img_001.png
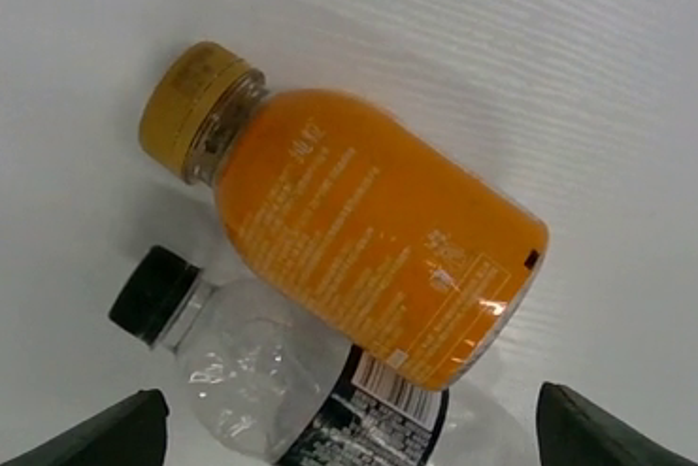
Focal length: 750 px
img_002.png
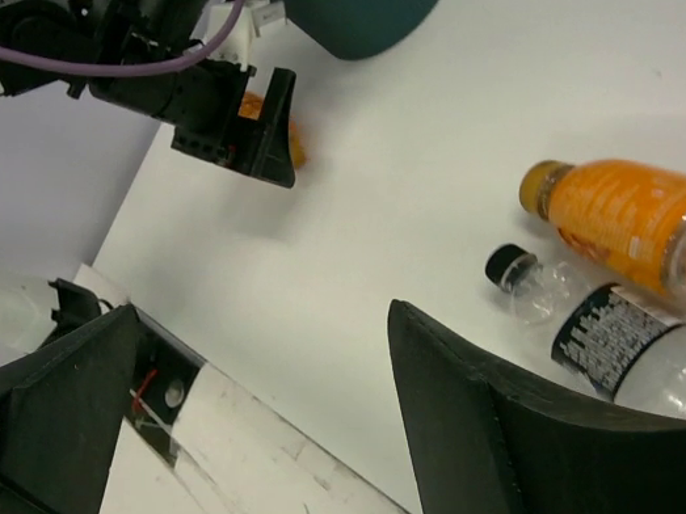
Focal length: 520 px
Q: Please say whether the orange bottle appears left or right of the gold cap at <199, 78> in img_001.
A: Right.
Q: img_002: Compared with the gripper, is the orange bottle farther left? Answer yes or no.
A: No.
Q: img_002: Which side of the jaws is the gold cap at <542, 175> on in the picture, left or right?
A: Right.
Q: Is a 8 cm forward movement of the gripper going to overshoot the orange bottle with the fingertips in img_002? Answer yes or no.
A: No.
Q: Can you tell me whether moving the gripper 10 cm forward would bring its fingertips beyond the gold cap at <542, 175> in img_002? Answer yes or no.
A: No.
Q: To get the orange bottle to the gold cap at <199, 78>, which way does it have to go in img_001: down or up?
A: Up.
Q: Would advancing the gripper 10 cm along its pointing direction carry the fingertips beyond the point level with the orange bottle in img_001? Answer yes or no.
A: Yes.
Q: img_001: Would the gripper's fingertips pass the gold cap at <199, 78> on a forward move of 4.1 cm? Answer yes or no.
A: No.
